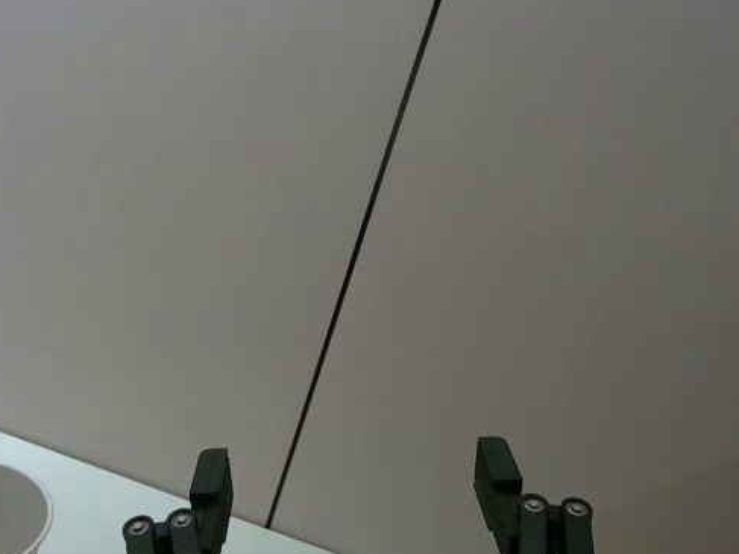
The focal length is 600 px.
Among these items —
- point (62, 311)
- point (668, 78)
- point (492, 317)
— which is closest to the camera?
point (668, 78)

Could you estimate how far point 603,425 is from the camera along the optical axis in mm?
449

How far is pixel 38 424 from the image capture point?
501 millimetres

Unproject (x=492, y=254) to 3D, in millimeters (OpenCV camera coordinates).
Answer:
(86, -16, 426)

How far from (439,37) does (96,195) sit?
10.79 inches

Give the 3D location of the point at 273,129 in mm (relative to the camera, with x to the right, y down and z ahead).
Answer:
(-68, -104, 419)

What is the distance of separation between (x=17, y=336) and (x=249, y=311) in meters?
0.204

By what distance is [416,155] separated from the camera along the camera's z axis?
0.415m

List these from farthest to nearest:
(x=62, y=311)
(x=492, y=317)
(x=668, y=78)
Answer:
1. (x=62, y=311)
2. (x=492, y=317)
3. (x=668, y=78)

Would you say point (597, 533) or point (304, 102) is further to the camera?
point (597, 533)

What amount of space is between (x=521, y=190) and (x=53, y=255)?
358 mm

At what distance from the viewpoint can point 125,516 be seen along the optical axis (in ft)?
1.527

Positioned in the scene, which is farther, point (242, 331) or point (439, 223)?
point (242, 331)

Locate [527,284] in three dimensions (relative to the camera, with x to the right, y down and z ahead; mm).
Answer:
(111, 6, 429)

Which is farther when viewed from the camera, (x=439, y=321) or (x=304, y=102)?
(x=439, y=321)

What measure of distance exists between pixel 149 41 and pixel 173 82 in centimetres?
3.2

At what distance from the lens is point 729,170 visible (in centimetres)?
39.4

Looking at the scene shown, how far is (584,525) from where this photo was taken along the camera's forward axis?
0.141 metres

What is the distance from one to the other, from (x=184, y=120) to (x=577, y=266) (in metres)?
0.296

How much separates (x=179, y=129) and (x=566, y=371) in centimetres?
33.1

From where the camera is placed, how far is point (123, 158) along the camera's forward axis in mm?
434

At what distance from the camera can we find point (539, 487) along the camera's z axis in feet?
1.537

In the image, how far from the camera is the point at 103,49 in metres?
0.414
